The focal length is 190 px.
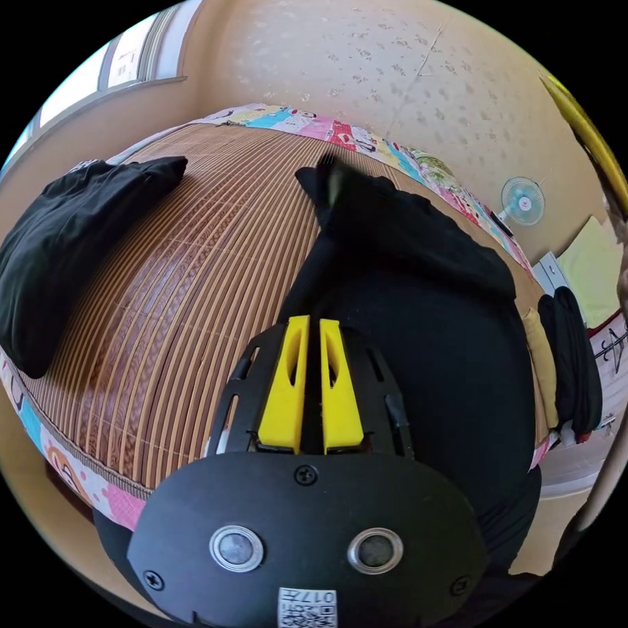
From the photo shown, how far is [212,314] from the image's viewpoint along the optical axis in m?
0.185

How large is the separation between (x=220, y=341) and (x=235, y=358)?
0.90 inches

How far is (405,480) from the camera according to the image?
0.040 metres

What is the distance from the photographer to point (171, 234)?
0.712 feet

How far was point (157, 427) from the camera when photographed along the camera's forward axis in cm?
11.8

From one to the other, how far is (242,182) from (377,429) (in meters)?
0.428

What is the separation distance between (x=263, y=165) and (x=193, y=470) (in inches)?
20.76

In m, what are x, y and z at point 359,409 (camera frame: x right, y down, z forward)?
(0.018, 0.037, 0.070)

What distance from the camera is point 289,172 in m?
0.378

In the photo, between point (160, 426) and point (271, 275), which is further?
point (271, 275)

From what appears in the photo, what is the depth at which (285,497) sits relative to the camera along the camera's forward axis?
0.125 feet

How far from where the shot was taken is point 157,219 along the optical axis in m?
0.222

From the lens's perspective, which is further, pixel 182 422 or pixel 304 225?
pixel 304 225

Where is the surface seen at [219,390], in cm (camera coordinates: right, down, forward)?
(-8.3, 6.6, 15.0)

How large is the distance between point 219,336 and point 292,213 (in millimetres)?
232

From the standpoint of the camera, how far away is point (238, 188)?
304 millimetres

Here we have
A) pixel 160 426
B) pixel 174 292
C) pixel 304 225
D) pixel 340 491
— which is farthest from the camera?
pixel 304 225

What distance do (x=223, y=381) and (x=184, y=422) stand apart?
52 mm

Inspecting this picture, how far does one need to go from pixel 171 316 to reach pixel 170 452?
0.433 feet

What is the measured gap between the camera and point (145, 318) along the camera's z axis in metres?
0.159

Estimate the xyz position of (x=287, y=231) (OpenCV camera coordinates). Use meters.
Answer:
(-0.040, -0.122, 0.272)

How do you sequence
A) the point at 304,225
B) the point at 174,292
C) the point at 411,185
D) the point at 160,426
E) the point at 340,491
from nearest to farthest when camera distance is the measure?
the point at 340,491 → the point at 160,426 → the point at 174,292 → the point at 304,225 → the point at 411,185

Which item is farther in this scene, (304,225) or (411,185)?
(411,185)
